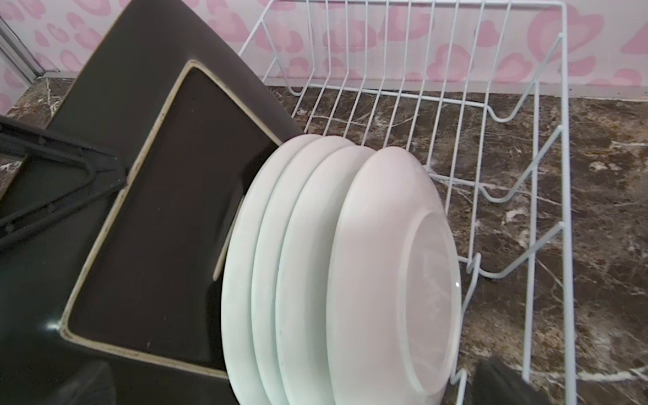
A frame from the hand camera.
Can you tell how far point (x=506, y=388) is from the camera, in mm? 85
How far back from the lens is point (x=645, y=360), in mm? 330
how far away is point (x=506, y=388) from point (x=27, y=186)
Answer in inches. 6.7
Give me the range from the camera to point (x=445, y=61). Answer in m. 0.505
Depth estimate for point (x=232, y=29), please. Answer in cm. 52.9
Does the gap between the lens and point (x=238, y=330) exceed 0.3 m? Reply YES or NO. NO.
